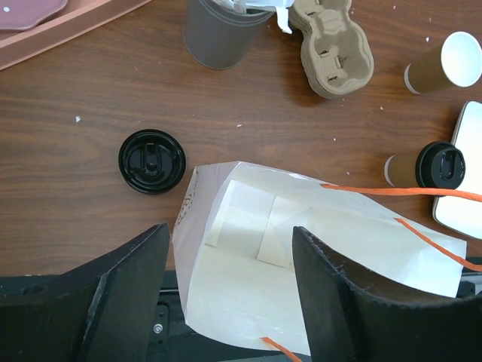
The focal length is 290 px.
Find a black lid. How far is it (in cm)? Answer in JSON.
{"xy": [151, 156], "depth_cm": 41.4}
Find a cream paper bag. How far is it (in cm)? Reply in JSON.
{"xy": [242, 210], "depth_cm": 47.1}
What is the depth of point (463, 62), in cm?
47.4
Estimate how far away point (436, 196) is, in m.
0.551
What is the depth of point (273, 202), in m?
0.485
